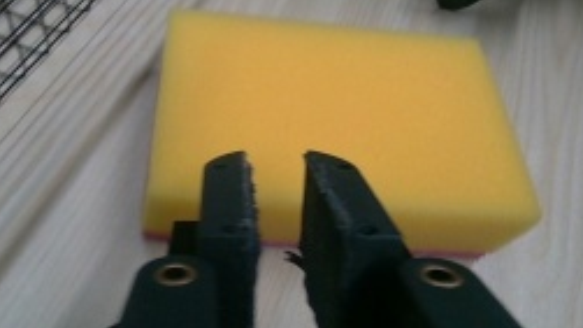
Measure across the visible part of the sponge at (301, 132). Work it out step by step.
Physical size ≈ 11.1 cm
Opposite edges: (155, 124), (519, 145)
Apparent size = √((519 - 155)² + (145 - 124)²) = 365 px
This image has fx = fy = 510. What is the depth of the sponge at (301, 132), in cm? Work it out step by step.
Depth = focal length · physical size / apparent size = 510 · 11.1 / 365 = 15.5 cm
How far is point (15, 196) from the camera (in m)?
0.155
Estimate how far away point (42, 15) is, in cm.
19.5
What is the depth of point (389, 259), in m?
0.073
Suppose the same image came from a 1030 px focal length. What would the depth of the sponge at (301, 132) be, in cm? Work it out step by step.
Depth = focal length · physical size / apparent size = 1030 · 11.1 / 365 = 31.3 cm
